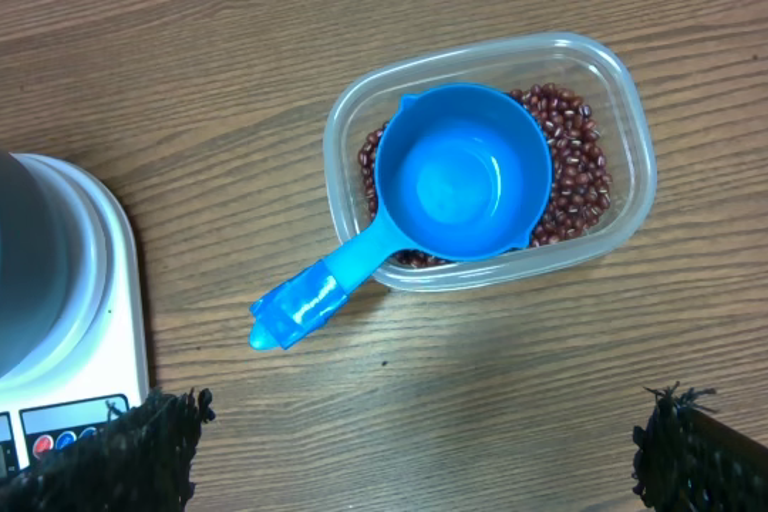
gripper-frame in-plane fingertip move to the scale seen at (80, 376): 21.1 cm left, then 11.2 cm down
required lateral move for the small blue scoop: Right
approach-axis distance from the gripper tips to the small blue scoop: 19.1 cm
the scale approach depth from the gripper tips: 14.8 cm
